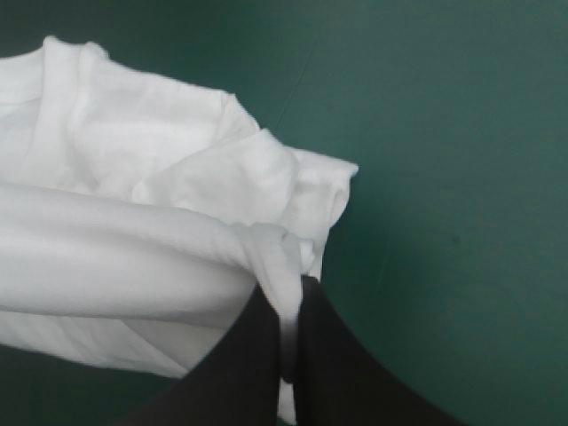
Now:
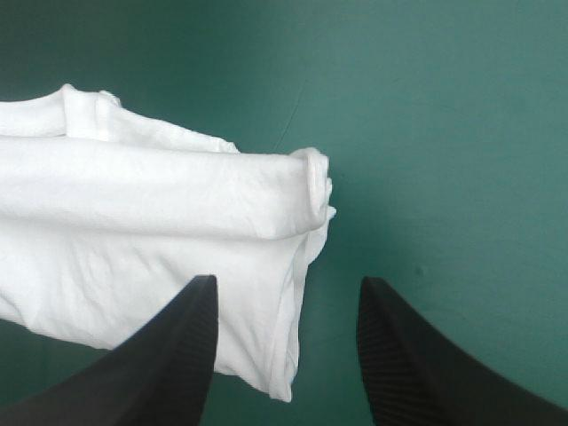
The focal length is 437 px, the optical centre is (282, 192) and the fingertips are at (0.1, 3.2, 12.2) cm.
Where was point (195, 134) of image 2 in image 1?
[193, 87]
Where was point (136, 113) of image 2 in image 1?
[125, 65]
